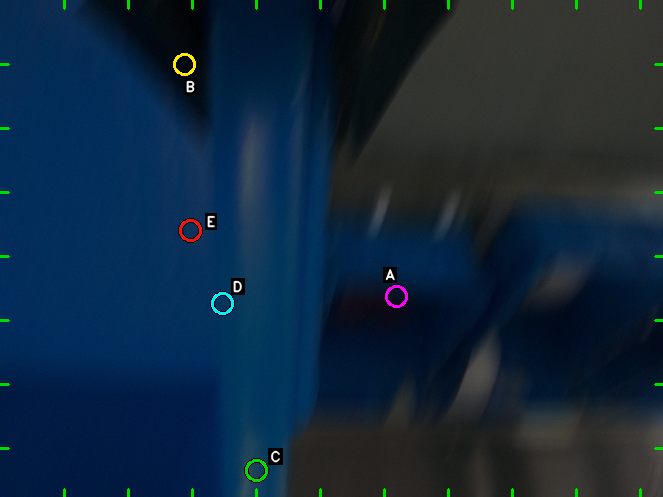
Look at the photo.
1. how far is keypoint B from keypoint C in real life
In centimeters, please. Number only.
8.8
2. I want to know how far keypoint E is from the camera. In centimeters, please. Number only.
25.6
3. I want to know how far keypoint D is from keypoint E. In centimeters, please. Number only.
18.2
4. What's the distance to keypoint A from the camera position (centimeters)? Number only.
107.3
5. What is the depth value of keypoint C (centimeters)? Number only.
10.4
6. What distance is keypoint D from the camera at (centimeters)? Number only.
8.5
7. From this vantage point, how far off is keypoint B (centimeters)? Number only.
7.0
